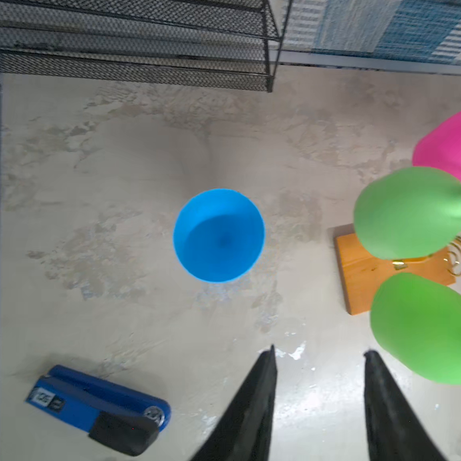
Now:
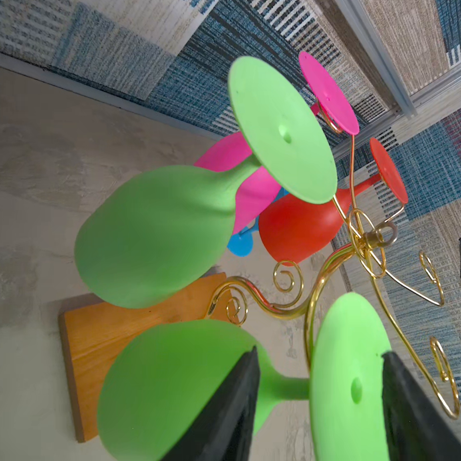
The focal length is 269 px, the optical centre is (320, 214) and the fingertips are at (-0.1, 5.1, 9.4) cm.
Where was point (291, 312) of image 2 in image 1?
out of view
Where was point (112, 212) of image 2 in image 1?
[376, 201]
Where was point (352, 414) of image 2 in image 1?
out of view
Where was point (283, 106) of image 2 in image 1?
out of view
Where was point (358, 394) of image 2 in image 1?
out of view
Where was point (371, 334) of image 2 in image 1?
out of view
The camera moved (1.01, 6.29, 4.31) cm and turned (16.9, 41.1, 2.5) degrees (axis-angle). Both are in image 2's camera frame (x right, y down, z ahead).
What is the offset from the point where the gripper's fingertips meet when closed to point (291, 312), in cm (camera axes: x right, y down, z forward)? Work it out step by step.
Same point in image 1: out of view, so can't triangulate
Depth ≈ 26.0 cm
Right of the camera ≈ -2.8 cm
Down from the camera ≈ 9.0 cm
From the fingertips = (right, down, depth) − fingertips = (-2.8, 9.0, 26.0) − (-0.1, 5.1, 9.4) = (-2.7, 3.9, 16.6) cm
Between the fingers? no
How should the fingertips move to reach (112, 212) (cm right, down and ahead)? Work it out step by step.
Same point in image 1: (376, 201)
Lens distortion: small
With the camera's turn undone = (376, 201) rotated by (-16.9, -41.1, -2.5) degrees = (167, 291)
Shift in y = 291 − 212 = 79 px
Pixels from centre = 291 − 214 = 77 px
Depth = (focal length × move down − pixels from centre × move ahead) ÷ shift = (269 × 6.29 − 77 × 4.31) ÷ 79 = (1692.01 − 331.87) ÷ 79 = 1360.14 ÷ 79 = 17.2 cm
Right of the camera = (x − centre x) × depth ÷ focal length = (112 − 320) × 17.2 ÷ 269 = -13.3 cm
Down from the camera = (y − centre y) × depth ÷ focal length = (212 − 214) × 17.2 ÷ 269 = -0.1 cm
From the fingertips = (right, down, depth) − fingertips = (-13.3, -0.1, 17.2) − (-0.1, 5.1, 9.4) = (-13.2, -5.2, 7.8) cm
Between the fingers? no
